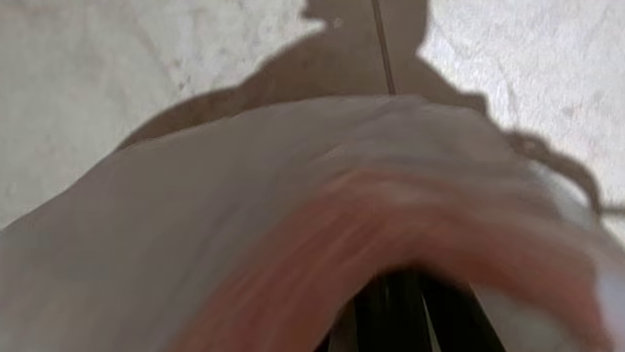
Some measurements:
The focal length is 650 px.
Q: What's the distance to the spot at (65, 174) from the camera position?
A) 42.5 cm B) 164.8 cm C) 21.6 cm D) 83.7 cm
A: A)
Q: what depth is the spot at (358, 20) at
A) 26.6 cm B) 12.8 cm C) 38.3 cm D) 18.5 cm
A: C)
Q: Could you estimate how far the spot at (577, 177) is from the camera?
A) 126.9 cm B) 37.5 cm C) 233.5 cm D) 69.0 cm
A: B)
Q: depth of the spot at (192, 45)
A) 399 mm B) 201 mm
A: A)
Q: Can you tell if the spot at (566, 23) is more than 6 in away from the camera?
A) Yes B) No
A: A)
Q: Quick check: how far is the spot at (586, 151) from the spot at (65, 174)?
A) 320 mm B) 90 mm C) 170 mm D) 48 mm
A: A)
